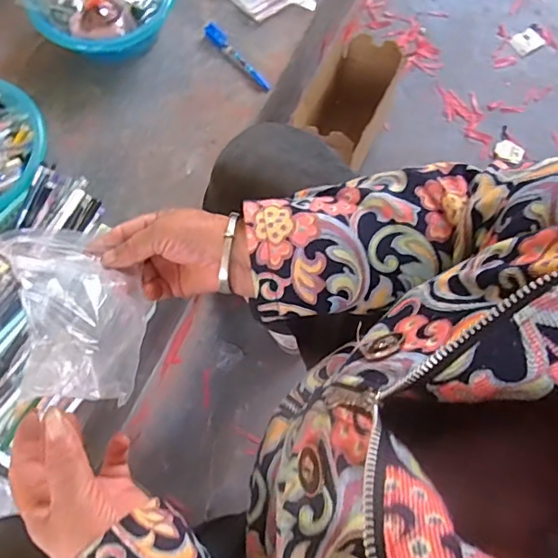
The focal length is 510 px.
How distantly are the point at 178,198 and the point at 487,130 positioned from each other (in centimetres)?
65.9

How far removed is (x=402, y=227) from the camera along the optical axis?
1.259 ft

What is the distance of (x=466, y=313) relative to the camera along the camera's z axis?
25.6 cm

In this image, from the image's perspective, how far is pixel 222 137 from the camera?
79.3 centimetres

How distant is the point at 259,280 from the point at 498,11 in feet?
3.58

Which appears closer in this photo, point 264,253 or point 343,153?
point 264,253

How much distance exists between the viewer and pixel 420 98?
41.26 inches

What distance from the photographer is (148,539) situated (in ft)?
1.04

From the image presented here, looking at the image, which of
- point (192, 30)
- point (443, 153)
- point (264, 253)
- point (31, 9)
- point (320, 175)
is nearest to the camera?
point (264, 253)

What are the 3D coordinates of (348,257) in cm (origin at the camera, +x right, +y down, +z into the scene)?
(5.3, -1.6, 38.7)

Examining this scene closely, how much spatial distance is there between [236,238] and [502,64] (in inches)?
38.33

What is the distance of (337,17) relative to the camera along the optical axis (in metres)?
1.04

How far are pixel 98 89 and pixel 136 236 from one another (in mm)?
513

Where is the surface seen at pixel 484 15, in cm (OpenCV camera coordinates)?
(46.0, -58.9, 113.8)

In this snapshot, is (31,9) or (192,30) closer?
(31,9)

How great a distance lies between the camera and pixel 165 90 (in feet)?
2.69

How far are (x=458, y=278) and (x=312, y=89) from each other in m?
0.66

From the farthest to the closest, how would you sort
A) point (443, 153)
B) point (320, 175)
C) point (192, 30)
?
point (443, 153) → point (192, 30) → point (320, 175)

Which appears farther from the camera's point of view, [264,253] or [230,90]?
[230,90]

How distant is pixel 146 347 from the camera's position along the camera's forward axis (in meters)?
0.86

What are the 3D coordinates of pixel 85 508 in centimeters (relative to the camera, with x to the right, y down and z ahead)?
(-11.9, 14.2, 31.4)

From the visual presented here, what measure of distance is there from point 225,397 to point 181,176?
37.1 centimetres

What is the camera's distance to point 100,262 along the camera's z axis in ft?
1.36
